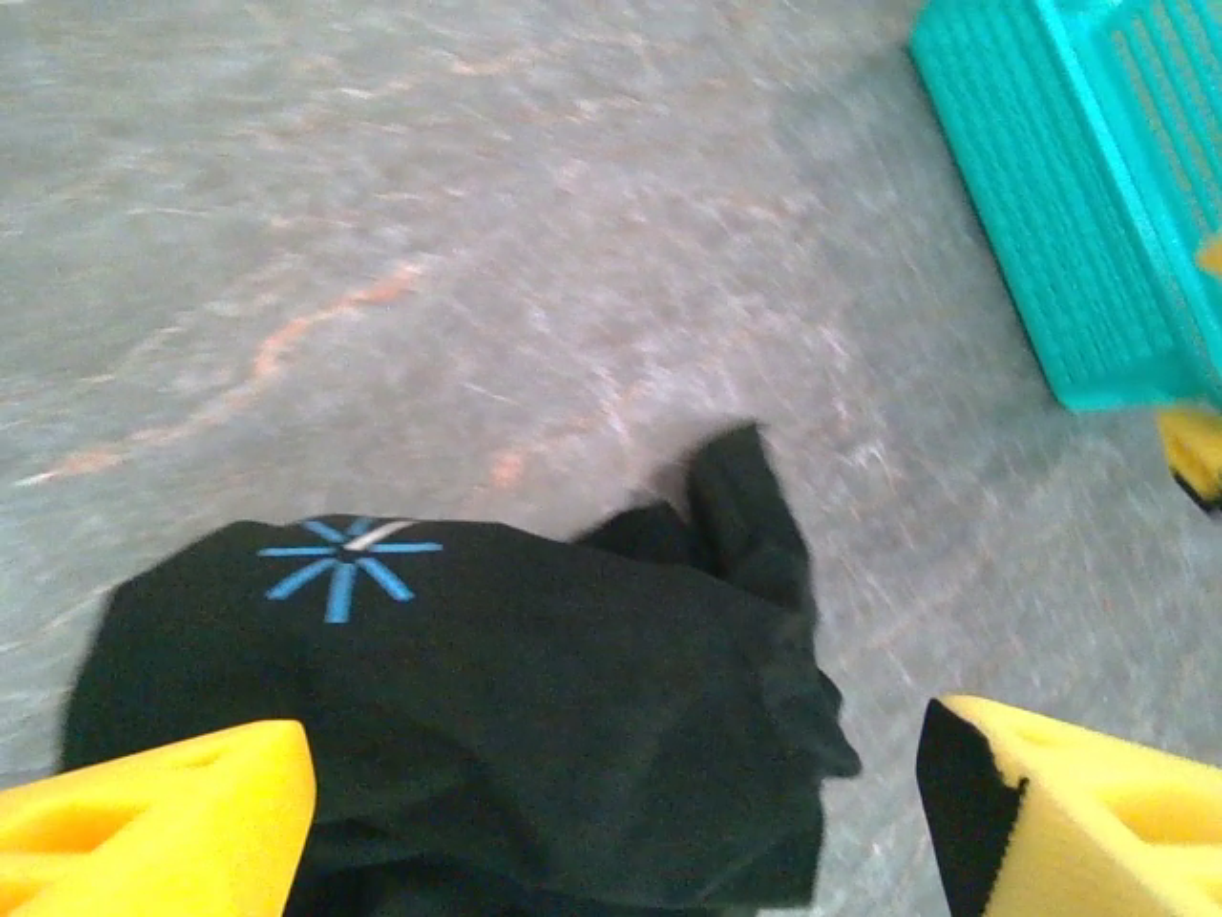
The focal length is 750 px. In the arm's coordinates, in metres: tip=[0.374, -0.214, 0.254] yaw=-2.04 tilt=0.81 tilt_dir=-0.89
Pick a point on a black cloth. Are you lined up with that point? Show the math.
Black cloth: at (587, 726)
Going straight down, the gripper lands at: (425, 699)
Offset right in the picture ≈ 0.049 m
Offset up in the picture ≈ -0.009 m
Picture right, in the arm's axes = (cos(yaw), sin(yaw)) = (cos(-2.04), sin(-2.04)) = (-0.452, -0.892)
Picture up, in the arm's axes = (-sin(yaw), cos(yaw)) = (0.892, -0.452)
Move = offset right × picture right + offset up × picture up = 0.049 × (-0.452, -0.892) + (-0.009) × (0.892, -0.452) = (-0.030, -0.040) m
New position = tip + move = (0.374, -0.214) + (-0.030, -0.040) = (0.344, -0.254) m
Length of the move = √((-0.030)² + (-0.040)²) = 0.050 m
Lined up (within 0.02 m)? 0.050 ≥ 0.02, so no
